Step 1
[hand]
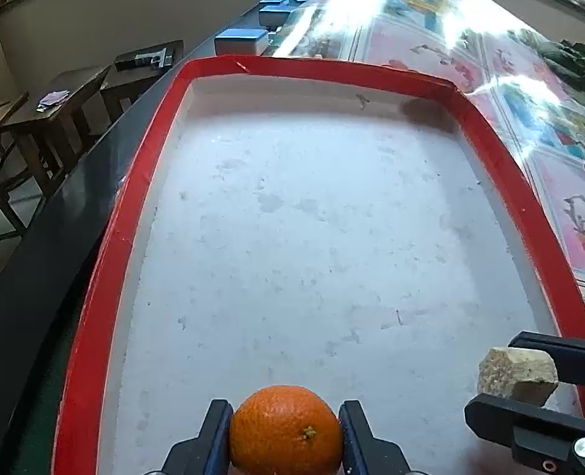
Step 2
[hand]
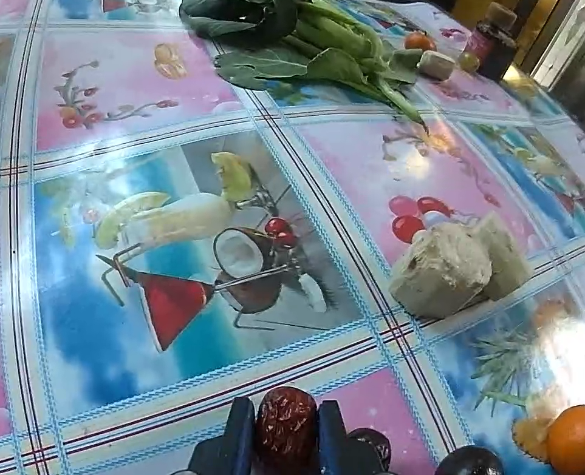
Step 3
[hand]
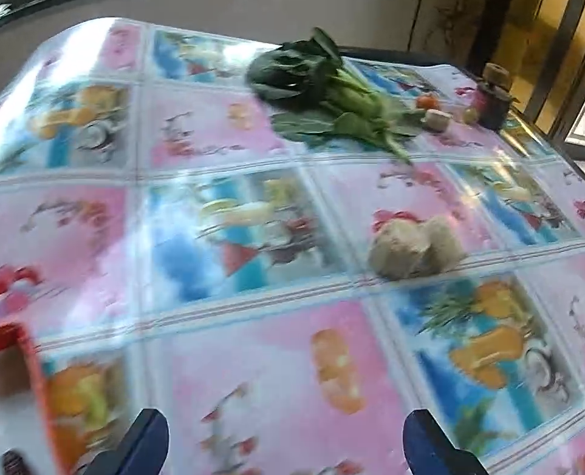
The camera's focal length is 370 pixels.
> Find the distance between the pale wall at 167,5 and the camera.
around 960mm
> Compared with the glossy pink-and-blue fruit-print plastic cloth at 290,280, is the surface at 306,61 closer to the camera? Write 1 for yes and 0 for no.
0
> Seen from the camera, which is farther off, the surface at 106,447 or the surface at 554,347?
the surface at 554,347
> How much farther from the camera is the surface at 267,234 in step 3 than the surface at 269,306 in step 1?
121mm
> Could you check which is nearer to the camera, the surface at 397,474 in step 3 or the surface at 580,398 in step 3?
the surface at 397,474 in step 3
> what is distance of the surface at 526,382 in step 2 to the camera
around 148mm
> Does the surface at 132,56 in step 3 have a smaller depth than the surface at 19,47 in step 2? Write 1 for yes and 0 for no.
0
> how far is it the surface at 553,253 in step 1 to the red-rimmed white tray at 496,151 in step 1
around 81mm
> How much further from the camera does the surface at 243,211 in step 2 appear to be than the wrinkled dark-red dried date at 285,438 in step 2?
around 69mm
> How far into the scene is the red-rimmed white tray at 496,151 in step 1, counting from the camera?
around 206mm
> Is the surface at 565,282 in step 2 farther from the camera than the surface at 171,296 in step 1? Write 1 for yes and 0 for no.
1
